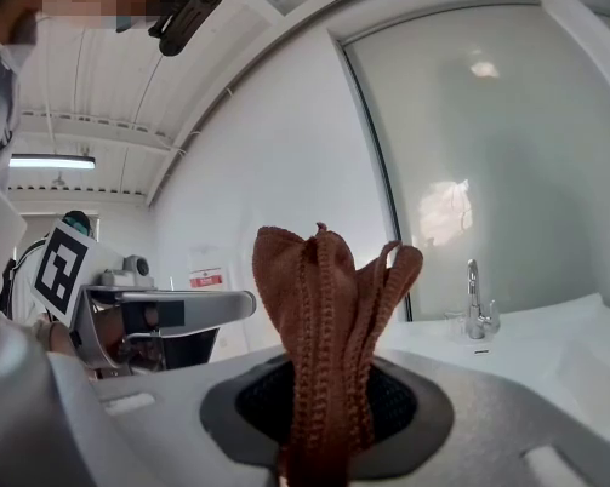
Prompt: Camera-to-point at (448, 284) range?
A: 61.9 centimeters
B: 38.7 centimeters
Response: A

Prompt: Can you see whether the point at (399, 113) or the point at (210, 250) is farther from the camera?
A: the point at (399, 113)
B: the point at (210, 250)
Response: B

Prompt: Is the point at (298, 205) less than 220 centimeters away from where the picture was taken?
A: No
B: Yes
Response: B

